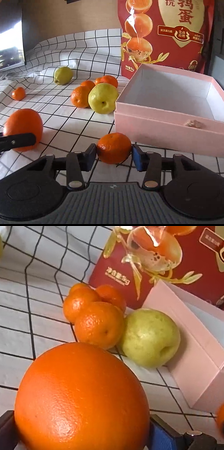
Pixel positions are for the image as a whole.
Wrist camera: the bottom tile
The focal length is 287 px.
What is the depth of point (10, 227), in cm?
36.1
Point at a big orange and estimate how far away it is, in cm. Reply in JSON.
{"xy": [82, 413], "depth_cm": 11.3}
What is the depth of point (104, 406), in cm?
11.5
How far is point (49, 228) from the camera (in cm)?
40.7
